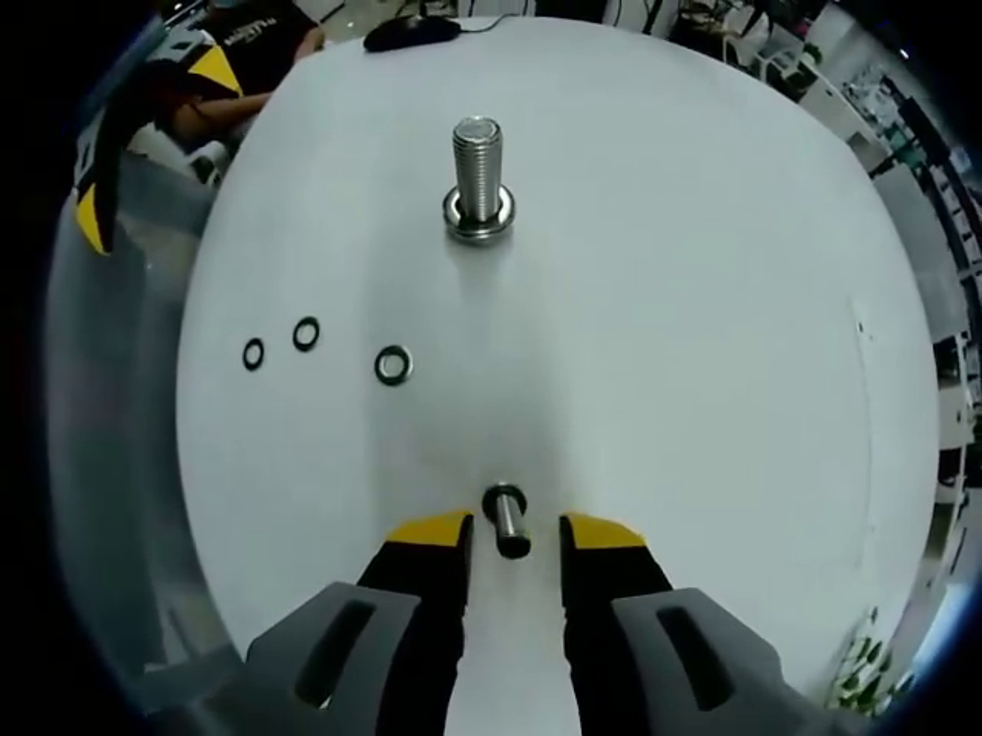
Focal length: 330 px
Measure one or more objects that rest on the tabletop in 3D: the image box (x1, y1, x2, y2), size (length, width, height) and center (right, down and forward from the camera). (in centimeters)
1. silver metal bolt: [443, 117, 516, 244], [3.3, 2.8, 6.7], [-0.7, -7.8, 13.0] cm

